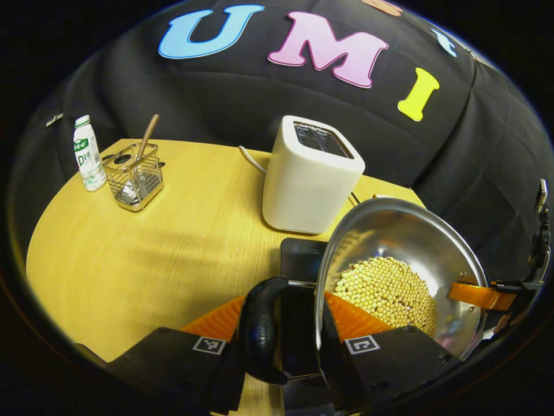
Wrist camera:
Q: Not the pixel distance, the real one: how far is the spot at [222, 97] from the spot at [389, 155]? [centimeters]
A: 69.2 cm
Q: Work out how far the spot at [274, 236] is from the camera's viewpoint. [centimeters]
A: 32.1 cm
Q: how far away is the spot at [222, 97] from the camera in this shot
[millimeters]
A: 496 mm
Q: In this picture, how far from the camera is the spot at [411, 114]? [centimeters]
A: 49.6 cm
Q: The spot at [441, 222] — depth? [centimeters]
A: 18.2 cm
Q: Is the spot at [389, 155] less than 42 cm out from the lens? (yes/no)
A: no
